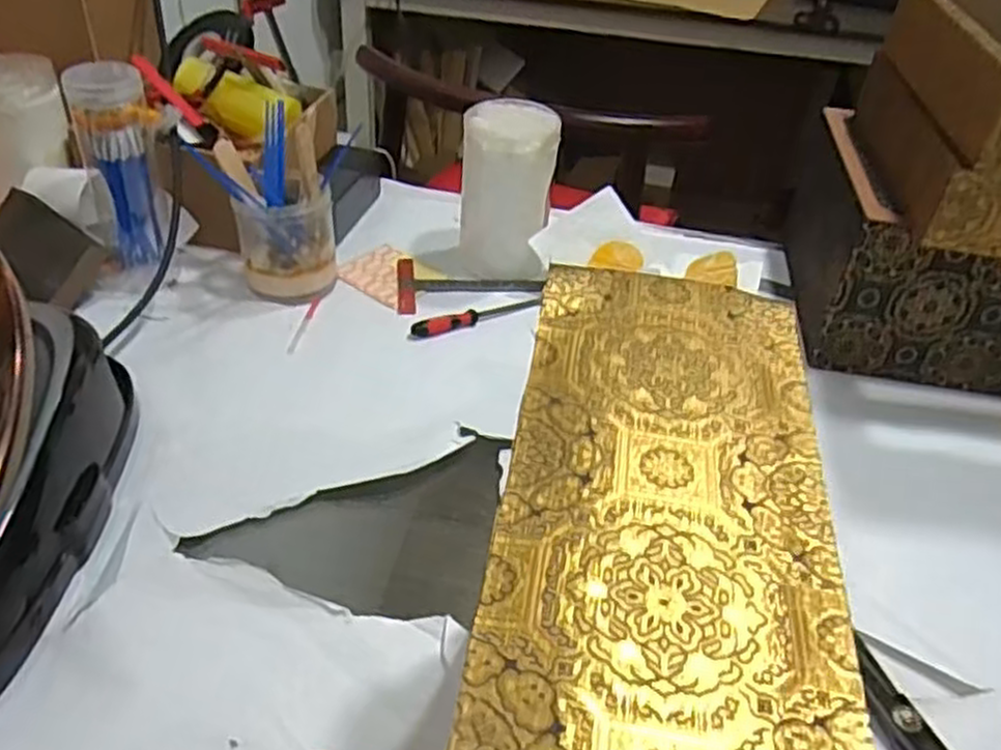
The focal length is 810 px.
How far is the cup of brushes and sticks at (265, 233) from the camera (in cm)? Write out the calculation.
Opposite edges: (301, 123), (301, 301)
Physical span: about 15.5 cm
Span in the image = 301 - 123 = 178 px
Depth = focal length * physical span / span in the image = 810 * 15.5 / 178 = 70.5 cm
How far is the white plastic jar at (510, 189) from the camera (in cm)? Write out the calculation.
Opposite edges: (513, 98), (506, 279)
Physical span: about 16.5 cm
Span in the image = sqrt((513 - 506)^2 + (279 - 98)^2) = 181 px
Depth = focal length * physical span / span in the image = 810 * 16.5 / 181 = 73.8 cm
